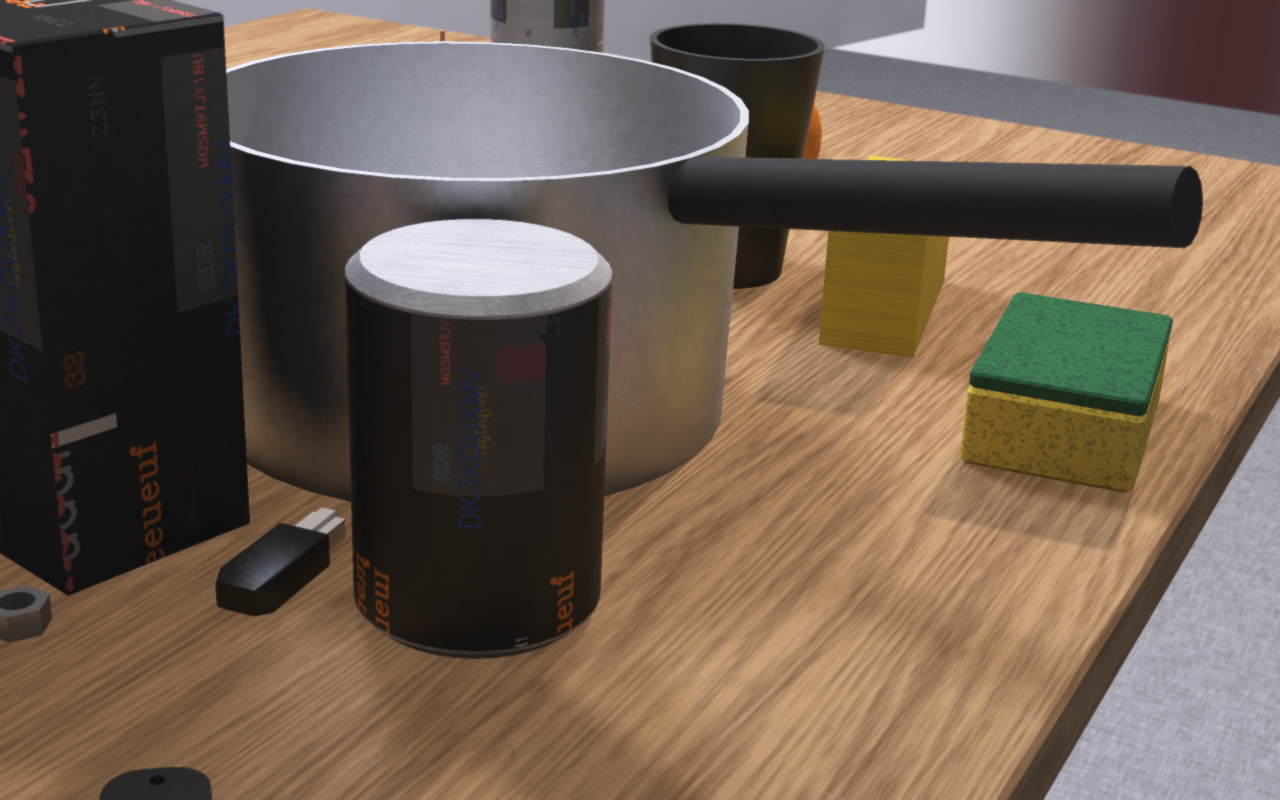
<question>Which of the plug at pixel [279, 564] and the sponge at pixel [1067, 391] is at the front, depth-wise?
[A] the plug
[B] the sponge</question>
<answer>[A]</answer>
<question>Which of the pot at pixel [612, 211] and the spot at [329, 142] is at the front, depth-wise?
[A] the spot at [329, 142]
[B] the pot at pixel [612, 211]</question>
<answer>[B]</answer>
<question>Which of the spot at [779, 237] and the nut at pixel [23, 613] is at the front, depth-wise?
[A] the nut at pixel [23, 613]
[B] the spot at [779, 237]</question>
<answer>[A]</answer>
